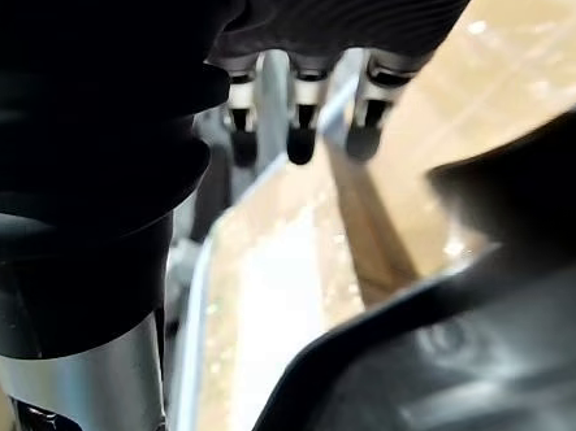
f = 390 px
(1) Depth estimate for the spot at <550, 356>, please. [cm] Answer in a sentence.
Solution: Looking through the camera, the spot at <550, 356> is about 14.1 centimeters away.
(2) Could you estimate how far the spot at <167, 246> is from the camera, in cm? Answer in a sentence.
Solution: The distance from the camera to the spot at <167, 246> is 7.5 centimeters.
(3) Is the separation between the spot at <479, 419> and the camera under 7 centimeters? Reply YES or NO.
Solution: NO
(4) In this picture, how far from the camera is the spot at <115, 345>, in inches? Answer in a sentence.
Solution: From the lens, the spot at <115, 345> is about 2.8 inches away.
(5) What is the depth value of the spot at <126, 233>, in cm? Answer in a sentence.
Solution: Along the camera's viewing axis, the spot at <126, 233> is 6.0 centimeters out.
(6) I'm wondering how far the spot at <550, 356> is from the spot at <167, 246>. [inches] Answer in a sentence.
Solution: A straight line from the spot at <167, 246> to the spot at <550, 356> would be 5.3 inches long.
